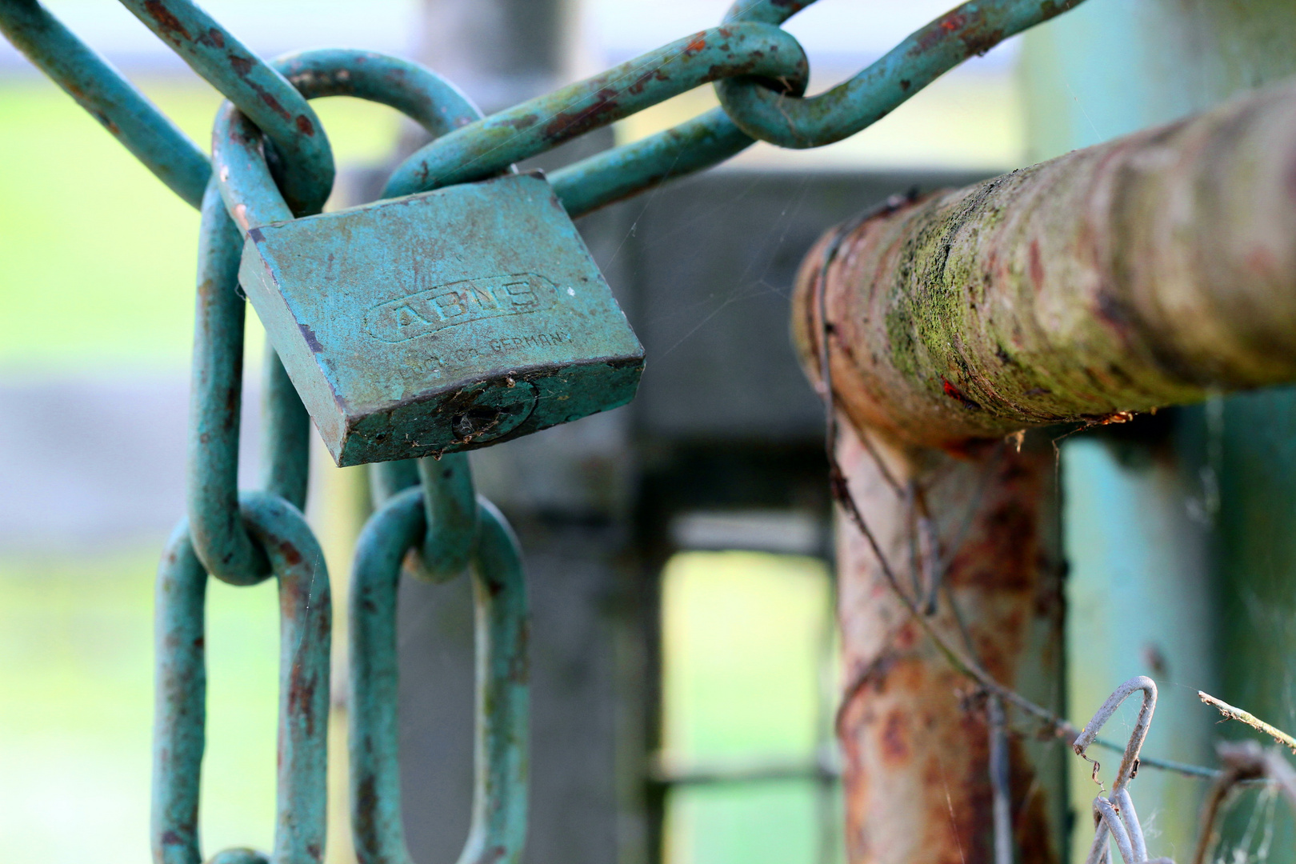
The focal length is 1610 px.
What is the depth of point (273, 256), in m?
0.251
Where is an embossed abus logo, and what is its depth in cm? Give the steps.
Pixel: (459, 305)
Edges: (365, 326), (556, 286)
Apparent span = sqrt((556 - 365)^2 + (326 - 286)^2) = 195 px
True span ≈ 3.1 cm
Distance from the camera = focal length * true span / apparent span = 1610 * 3.1 / 195 = 25.6 cm
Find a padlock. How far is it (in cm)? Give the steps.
Pixel: (441, 320)
Edges: (254, 305), (631, 332)
Apparent span = sqrt((631 - 254)^2 + (332 - 305)^2) = 378 px
True span ≈ 5.9 cm
Distance from the camera = focal length * true span / apparent span = 1610 * 5.9 / 378 = 25.1 cm
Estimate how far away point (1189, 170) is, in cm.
17.5
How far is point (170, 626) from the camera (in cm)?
28.0
